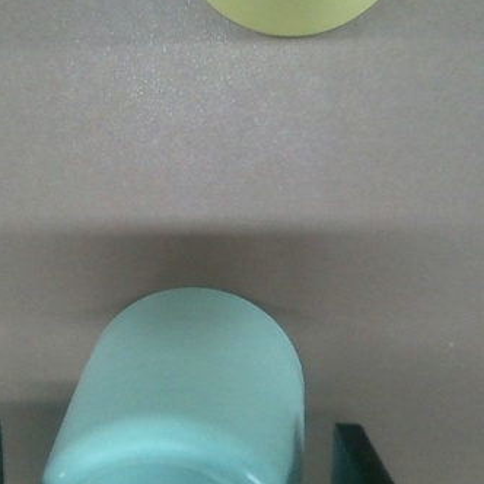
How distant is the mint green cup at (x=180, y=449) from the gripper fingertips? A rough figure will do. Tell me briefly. About 6 cm.
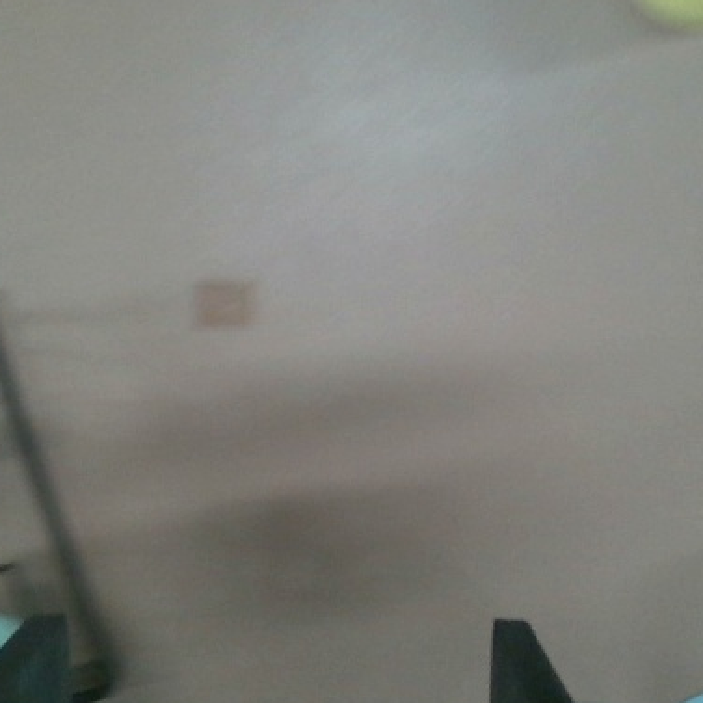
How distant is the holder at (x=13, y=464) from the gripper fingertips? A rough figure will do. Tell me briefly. About 26 cm.
